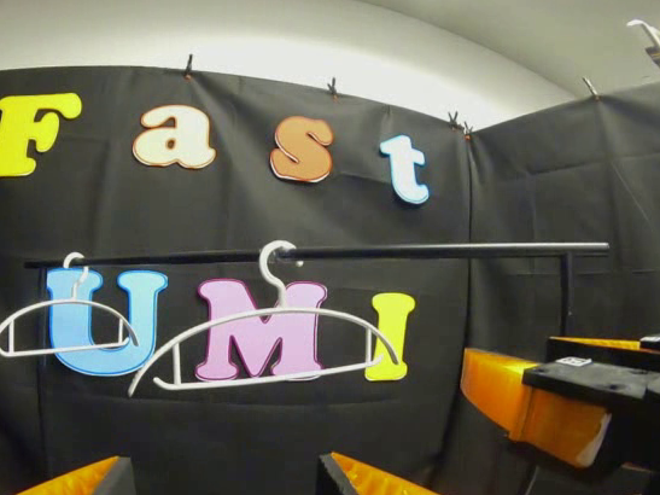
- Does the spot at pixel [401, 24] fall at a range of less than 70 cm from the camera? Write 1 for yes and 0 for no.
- 0
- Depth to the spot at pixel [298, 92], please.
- 125.6 cm
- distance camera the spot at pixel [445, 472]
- 112.5 cm
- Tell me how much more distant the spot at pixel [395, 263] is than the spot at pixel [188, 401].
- 34.4 cm
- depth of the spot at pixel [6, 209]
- 77.0 cm
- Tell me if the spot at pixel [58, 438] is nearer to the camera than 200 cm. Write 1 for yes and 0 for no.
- 1
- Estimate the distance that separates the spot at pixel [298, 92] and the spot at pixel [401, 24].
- 91.7 cm
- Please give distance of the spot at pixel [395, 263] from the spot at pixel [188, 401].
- 74.7 cm
